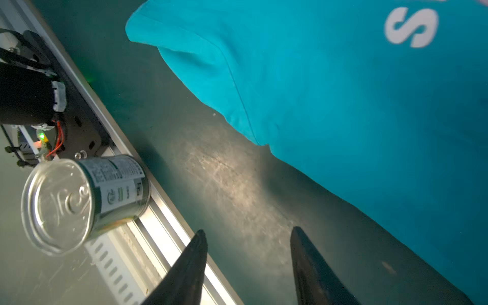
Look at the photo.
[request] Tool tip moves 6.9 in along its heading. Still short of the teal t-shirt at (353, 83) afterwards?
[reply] No.
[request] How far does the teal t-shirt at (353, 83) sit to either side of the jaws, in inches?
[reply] right: 3.7
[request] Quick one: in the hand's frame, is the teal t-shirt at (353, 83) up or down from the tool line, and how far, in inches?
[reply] up: 2.6
